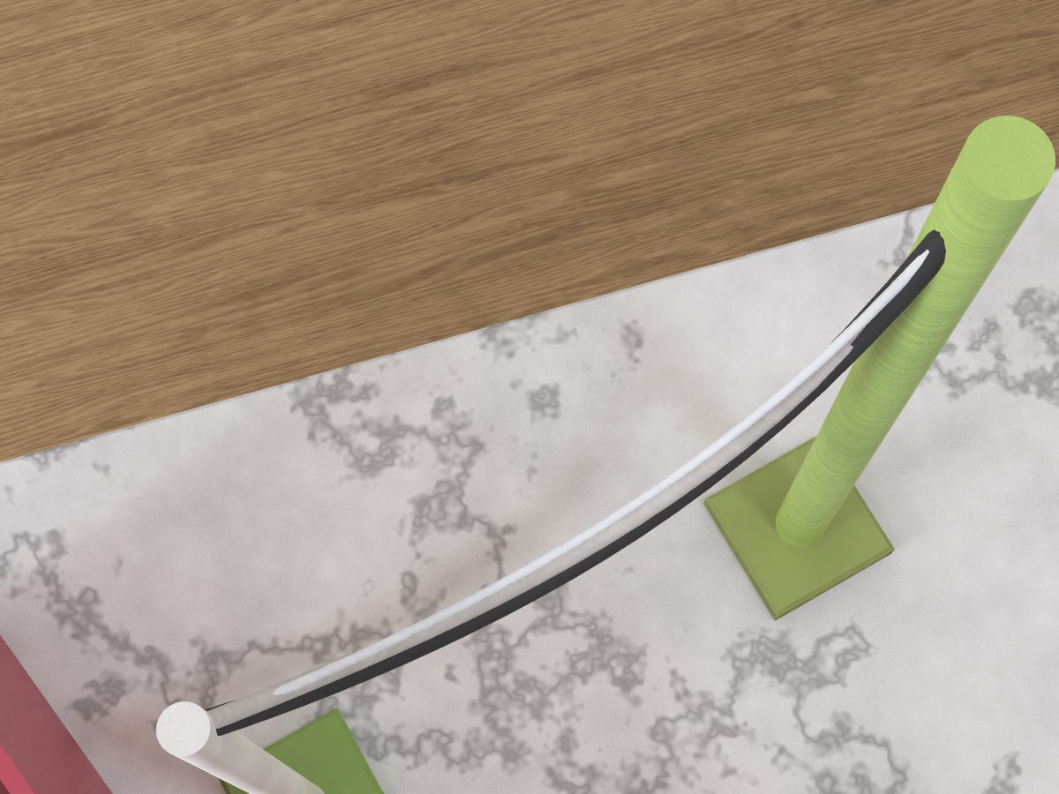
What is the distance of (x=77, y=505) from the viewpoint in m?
0.904

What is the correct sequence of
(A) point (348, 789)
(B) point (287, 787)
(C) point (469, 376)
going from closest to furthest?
(B) point (287, 787), (A) point (348, 789), (C) point (469, 376)

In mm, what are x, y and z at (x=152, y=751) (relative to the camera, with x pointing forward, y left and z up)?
(874, 167, -157)

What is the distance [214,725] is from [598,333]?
0.392 metres

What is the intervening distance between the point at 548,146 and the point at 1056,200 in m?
0.916

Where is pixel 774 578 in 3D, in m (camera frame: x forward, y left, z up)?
(0.876, -0.109, -0.081)

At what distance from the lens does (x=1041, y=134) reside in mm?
477

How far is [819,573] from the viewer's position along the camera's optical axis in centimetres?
87.6

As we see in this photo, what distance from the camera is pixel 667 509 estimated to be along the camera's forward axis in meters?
0.650

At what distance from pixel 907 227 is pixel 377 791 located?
14.21 inches

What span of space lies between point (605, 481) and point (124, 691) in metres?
0.236

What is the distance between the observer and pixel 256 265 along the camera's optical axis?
5.860ft

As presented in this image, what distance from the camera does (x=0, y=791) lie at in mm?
867

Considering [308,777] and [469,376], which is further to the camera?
[469,376]

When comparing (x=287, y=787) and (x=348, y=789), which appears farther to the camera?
(x=348, y=789)

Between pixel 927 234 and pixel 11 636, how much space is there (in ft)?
1.714

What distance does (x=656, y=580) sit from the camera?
89.2 centimetres

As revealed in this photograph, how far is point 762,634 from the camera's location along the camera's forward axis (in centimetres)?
88.4

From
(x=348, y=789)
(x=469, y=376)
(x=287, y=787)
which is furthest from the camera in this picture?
(x=469, y=376)

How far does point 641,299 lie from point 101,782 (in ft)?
1.077

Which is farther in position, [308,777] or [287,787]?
[308,777]

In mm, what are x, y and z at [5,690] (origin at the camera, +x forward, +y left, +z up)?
(798, 212, -119)

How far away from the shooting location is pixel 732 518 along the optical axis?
0.884 m
